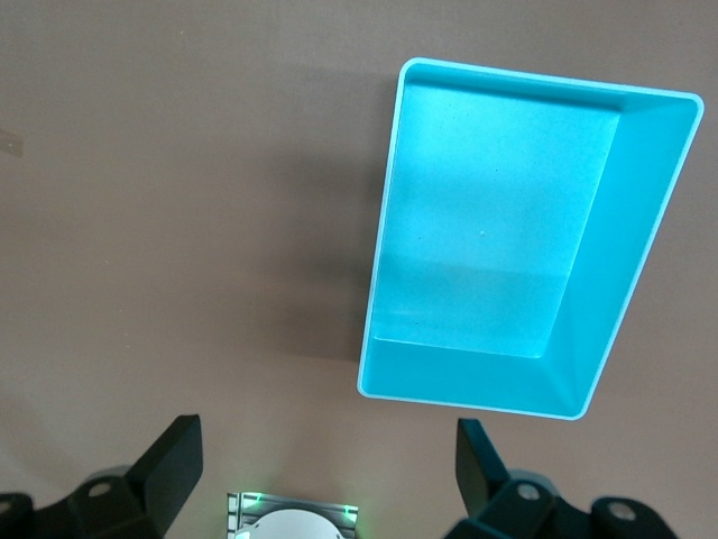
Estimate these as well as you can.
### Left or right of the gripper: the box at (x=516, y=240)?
It's right for the box at (x=516, y=240).

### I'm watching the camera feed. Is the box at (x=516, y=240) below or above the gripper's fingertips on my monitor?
In the image, the box at (x=516, y=240) is above the gripper's fingertips.

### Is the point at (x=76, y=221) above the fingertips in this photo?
Yes.

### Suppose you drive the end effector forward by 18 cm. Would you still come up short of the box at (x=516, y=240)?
Yes.

